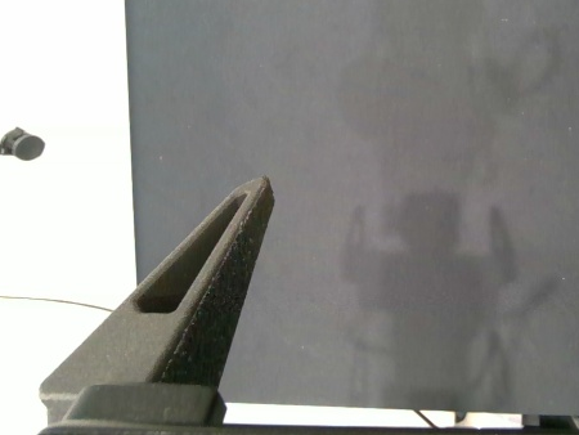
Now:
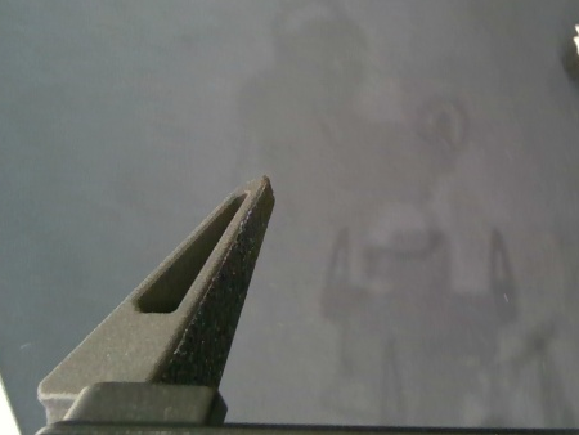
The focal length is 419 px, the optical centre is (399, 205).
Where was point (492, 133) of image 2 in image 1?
out of view
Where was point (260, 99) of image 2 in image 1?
[425, 27]
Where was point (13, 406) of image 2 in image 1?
[139, 201]
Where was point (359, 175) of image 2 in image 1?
[483, 127]
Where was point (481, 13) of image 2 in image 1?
out of view
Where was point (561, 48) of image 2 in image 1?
out of view
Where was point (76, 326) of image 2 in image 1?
[205, 159]
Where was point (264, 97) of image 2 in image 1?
[429, 26]
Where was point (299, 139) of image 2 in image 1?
[444, 75]
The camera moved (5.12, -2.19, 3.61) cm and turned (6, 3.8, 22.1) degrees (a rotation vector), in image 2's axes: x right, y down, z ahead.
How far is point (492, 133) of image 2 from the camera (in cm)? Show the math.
Same point in image 1: out of view, so can't triangulate
Estimated depth ≈ 29.8 cm
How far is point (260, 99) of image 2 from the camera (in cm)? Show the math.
Same point in image 1: (425, 27)
Lens distortion: small
With the camera's turn undone = (425, 27) rotated by (-6, -3.8, -22.1) degrees = (339, 84)
Parallax in x = 339 - 260 = 79 px
Pixels from centre = 339 - 399 = -60 px
Depth = (focal length * move right - pixels from centre * move ahead) / parallax = (419 * 5.12 - (-60) * 3.61) / 79 = (2145.28 - (-216.6)) / 79 = 2361.88 / 79 = 29.9 cm
